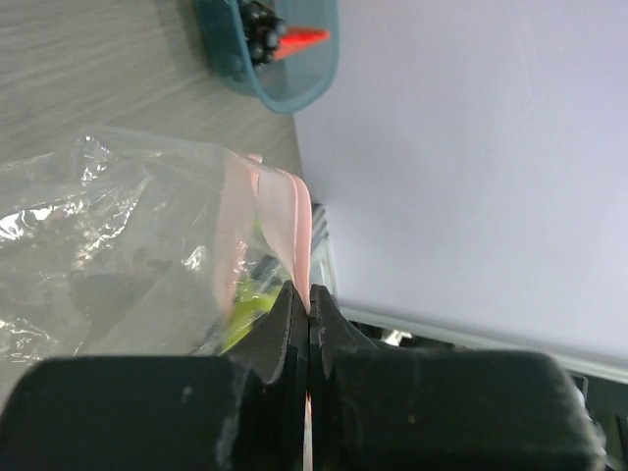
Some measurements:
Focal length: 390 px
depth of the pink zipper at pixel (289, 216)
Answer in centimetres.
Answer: roughly 14.7 centimetres
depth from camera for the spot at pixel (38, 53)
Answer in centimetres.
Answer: roughly 28.5 centimetres
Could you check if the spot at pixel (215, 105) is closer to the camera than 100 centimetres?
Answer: yes
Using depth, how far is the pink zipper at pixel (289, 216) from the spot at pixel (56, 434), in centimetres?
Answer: roughly 12.1 centimetres
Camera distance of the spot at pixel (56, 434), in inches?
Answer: roughly 1.2 inches
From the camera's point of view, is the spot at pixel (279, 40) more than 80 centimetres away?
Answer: no
